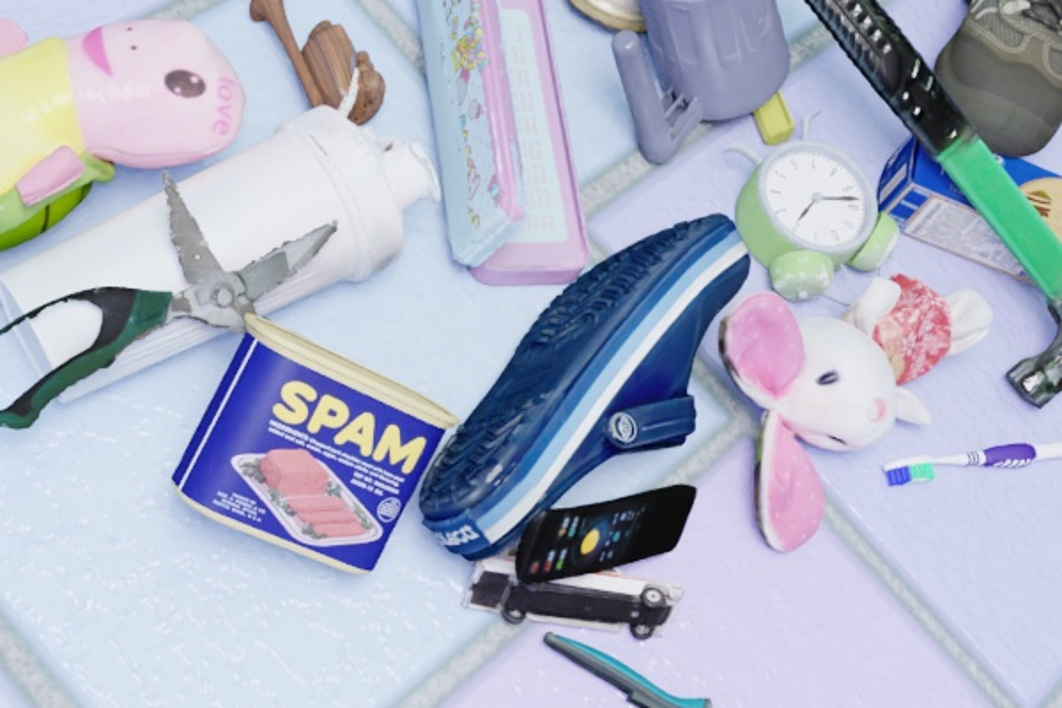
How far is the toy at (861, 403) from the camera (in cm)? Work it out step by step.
Edges: (778, 294), (778, 551)
Actual size parallel to the image plane ≈ 14.8 cm
Apparent size = 551 - 294 = 257 px
Focal length ≈ 1620 px
Depth = focal length * actual size / apparent size = 1620 * 14.8 / 257 = 93.3 cm
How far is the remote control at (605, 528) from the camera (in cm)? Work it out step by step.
Edges: (516, 549), (690, 514)
Actual size parallel to the image plane ≈ 9.2 cm
Apparent size = sqrt((690 - 516)^2 + (549 - 514)^2) = 177 px
Depth = focal length * actual size / apparent size = 1620 * 9.2 / 177 = 84.2 cm
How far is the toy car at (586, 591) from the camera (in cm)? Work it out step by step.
Edges: (468, 581), (670, 615)
Actual size parallel to the image plane ≈ 10.9 cm
Apparent size = sqrt((670 - 468)^2 + (615 - 581)^2) = 205 px
Depth = focal length * actual size / apparent size = 1620 * 10.9 / 205 = 86.1 cm
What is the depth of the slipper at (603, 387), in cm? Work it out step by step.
Edges: (421, 481), (741, 288)
Actual size parallel to the image plane ≈ 20.3 cm
Apparent size = sqrt((741 - 421)^2 + (481 - 288)^2) = 374 px
Depth = focal length * actual size / apparent size = 1620 * 20.3 / 374 = 87.9 cm
